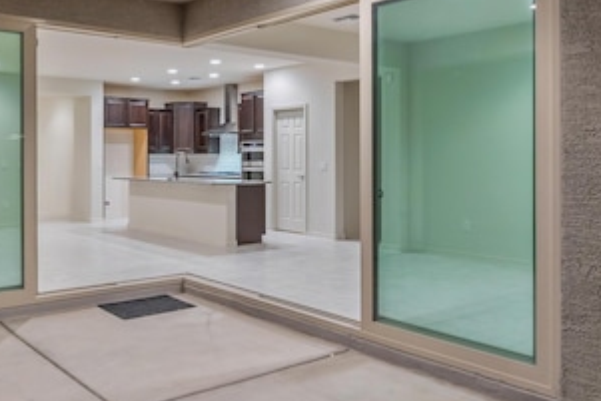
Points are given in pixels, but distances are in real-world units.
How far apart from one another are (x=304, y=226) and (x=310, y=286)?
3.71m

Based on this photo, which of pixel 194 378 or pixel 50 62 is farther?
pixel 50 62

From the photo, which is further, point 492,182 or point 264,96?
point 264,96

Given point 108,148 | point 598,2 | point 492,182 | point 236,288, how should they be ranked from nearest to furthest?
1. point 598,2
2. point 492,182
3. point 236,288
4. point 108,148

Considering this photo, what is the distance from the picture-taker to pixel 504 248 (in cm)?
340

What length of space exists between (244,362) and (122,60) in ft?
18.4

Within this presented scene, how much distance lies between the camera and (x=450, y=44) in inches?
139

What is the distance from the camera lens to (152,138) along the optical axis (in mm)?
11203

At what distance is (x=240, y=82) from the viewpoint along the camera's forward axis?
10513 millimetres

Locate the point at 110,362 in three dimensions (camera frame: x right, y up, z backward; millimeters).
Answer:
(-1150, -971, -3397)

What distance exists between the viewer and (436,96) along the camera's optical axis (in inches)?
144

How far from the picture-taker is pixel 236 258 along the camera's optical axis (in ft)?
22.2

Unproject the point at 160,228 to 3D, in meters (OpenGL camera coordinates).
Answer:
(-2.14, -0.42, -8.52)

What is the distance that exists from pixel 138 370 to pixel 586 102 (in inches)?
106

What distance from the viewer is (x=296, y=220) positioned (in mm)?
9229

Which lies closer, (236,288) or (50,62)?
(236,288)

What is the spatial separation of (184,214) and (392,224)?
482 cm

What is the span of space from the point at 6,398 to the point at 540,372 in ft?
8.64

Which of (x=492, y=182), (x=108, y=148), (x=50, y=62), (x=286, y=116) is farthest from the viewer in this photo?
(x=108, y=148)

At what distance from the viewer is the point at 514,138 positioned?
3.33 metres

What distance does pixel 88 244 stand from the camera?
7.46 meters

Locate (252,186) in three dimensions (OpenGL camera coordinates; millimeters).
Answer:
(-680, 202, -7740)

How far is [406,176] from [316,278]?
90.0 inches
